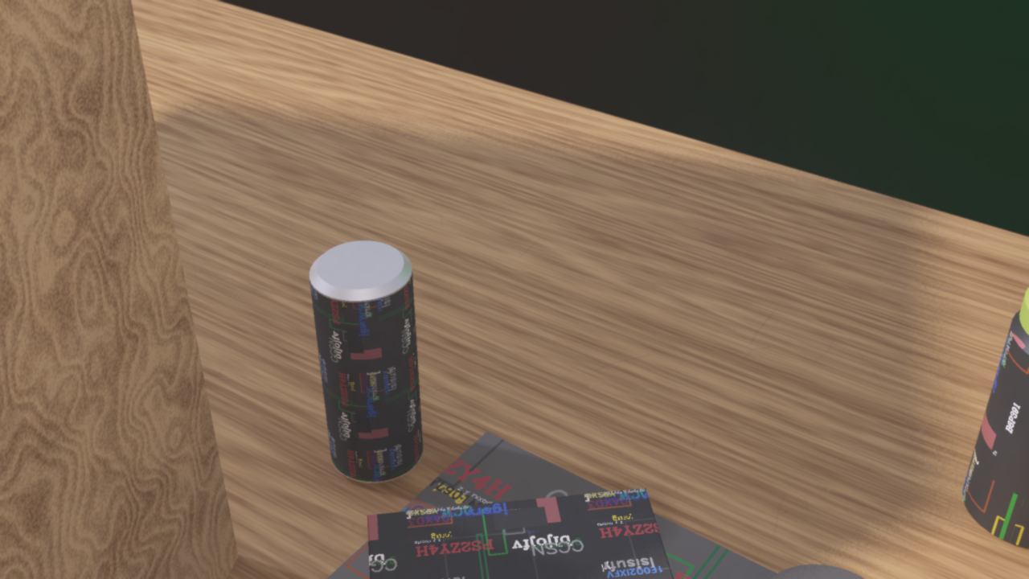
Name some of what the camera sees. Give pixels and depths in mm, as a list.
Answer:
- can (368, 359): 631 mm

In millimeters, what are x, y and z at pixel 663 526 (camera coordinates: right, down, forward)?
(81, 128, 657)

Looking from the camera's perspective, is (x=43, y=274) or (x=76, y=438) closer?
(x=43, y=274)

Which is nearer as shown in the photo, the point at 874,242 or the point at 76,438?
the point at 76,438

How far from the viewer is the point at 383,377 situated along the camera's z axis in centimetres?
64.0

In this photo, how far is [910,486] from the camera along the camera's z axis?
68.4 cm

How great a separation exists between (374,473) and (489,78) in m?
2.13

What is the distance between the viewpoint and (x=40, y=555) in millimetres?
452

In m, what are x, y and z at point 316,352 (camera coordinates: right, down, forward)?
(-0.128, 0.041, 0.784)

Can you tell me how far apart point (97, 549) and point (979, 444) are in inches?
17.39

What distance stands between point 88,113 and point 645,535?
0.30 meters

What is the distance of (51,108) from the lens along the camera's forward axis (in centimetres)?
42.1

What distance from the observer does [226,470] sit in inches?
27.38

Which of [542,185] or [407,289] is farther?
[542,185]

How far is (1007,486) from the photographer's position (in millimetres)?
626

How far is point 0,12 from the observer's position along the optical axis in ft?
1.27

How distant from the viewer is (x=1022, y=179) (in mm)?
2358

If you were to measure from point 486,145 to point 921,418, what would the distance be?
43.4cm
